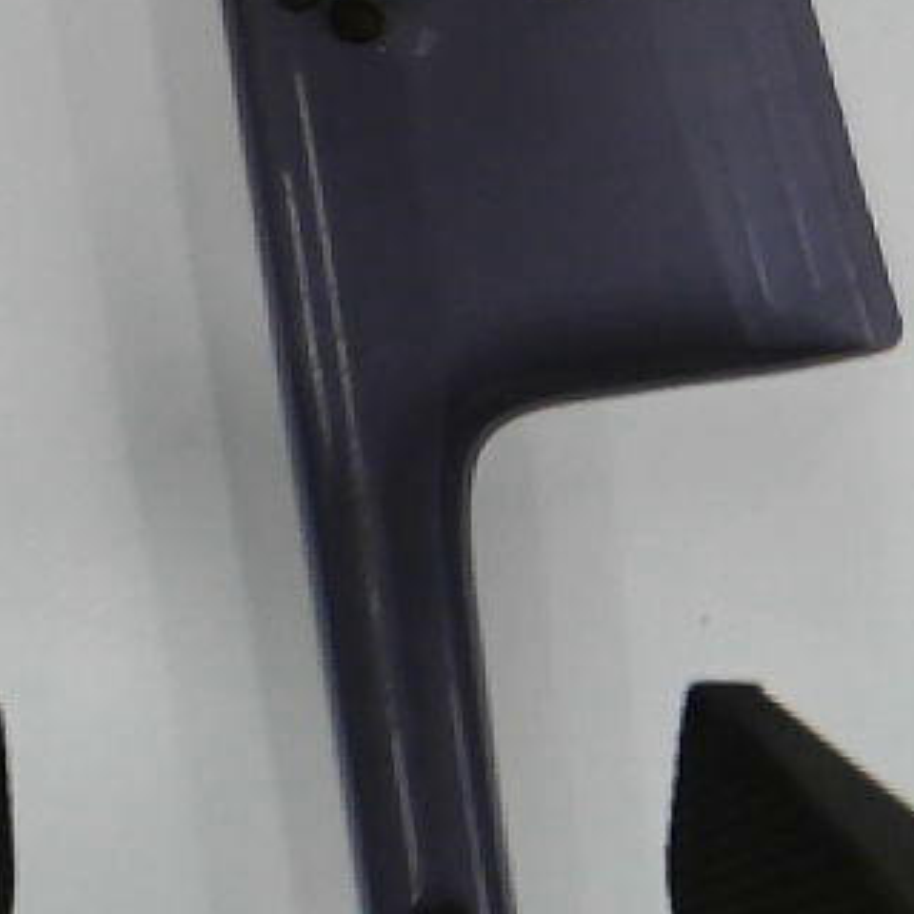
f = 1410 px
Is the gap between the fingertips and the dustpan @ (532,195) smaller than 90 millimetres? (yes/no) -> No
